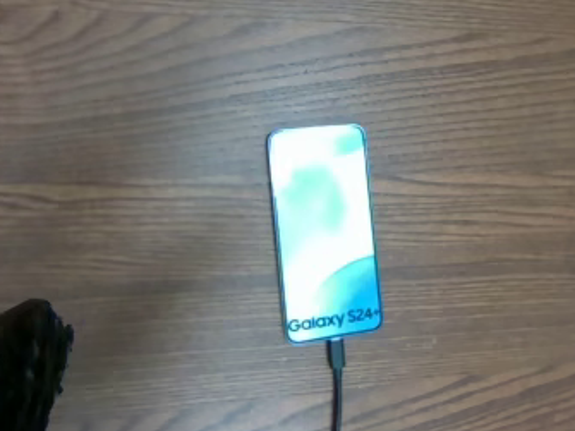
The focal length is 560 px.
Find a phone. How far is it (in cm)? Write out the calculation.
Position in the image: (330, 297)
Opposite edges: (315, 128), (334, 337)
Size in the image = √((334 - 315)² + (337 - 128)²) = 210 px
True size ≈ 15.7 cm
Distance from the camera = focal length × true size / size in the image = 560 × 15.7 / 210 = 41.9 cm
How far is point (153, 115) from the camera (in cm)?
40.3
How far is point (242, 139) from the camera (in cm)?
41.9
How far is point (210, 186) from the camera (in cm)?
41.0
